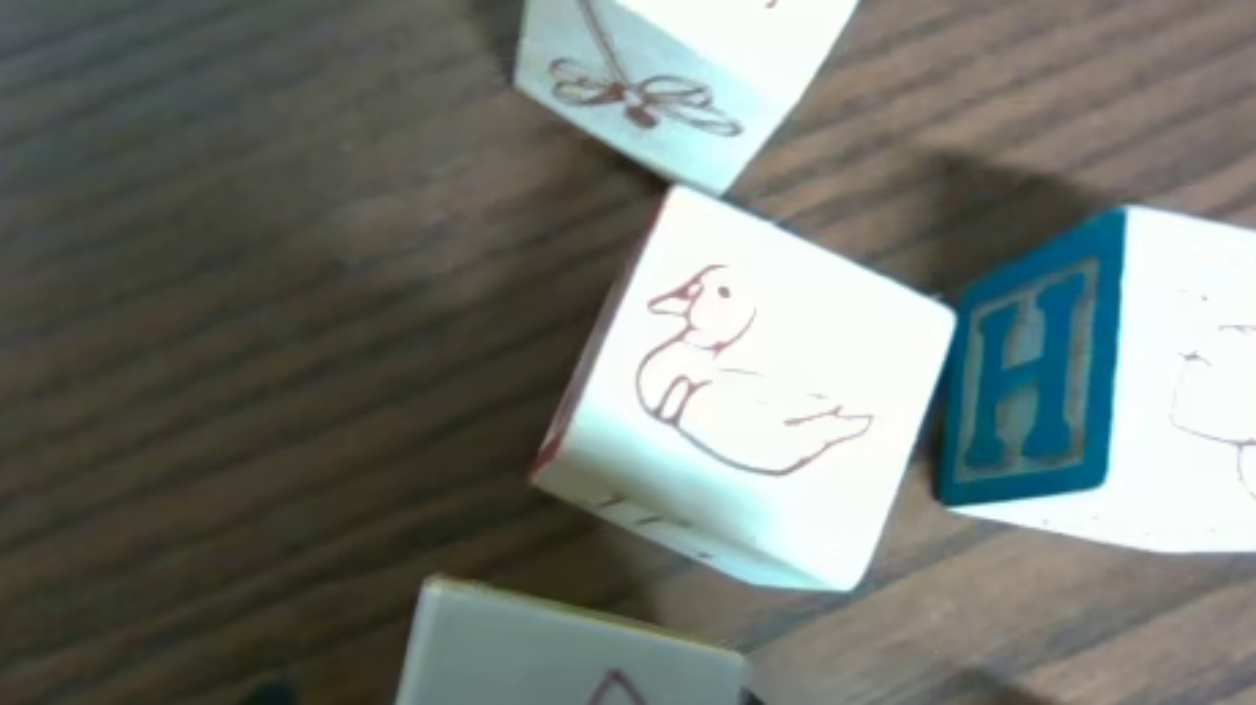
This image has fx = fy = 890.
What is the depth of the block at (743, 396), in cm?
8.5
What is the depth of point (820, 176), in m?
0.121
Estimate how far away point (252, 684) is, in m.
0.105
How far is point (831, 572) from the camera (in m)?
0.083
